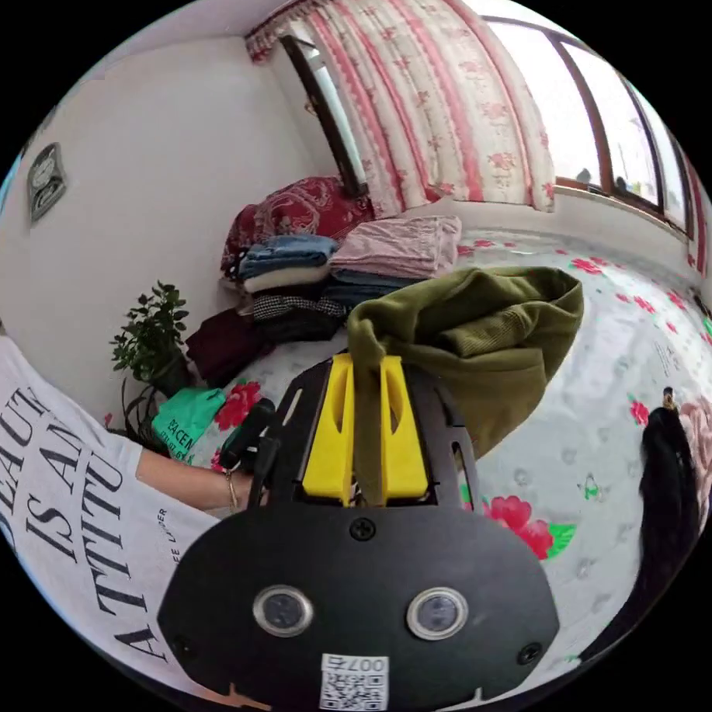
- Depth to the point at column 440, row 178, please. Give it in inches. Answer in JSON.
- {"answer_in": 60.7}
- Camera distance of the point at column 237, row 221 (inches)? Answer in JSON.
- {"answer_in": 58.4}
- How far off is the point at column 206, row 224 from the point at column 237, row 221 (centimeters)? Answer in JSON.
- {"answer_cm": 27.6}
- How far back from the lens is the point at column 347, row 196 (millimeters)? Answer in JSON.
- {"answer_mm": 1619}
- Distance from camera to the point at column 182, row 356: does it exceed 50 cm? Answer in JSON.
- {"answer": true}
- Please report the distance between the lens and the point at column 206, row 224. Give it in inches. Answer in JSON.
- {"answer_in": 54.4}
